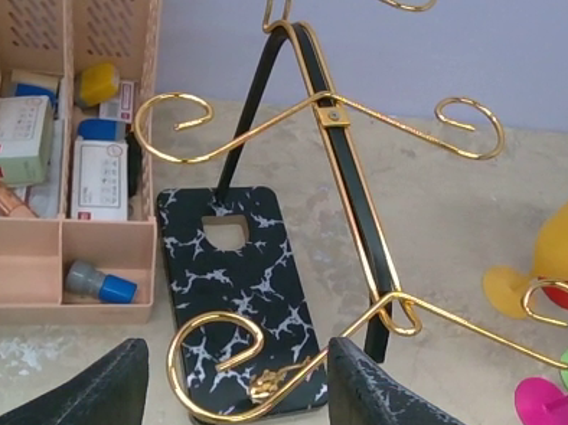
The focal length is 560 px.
The image puts the spot at (0,255) at a depth of 51.5 cm.
Measured from the camera, the closer of the spot at (108,118) and the spot at (398,183) is the spot at (108,118).
Of the spot at (479,329) and the spot at (74,111), the one in front from the camera's view is the spot at (479,329).
The camera is separated from the spot at (421,15) by 70.8 cm.
Relative to the camera, the spot at (340,85) sits at a depth of 78.1 cm.
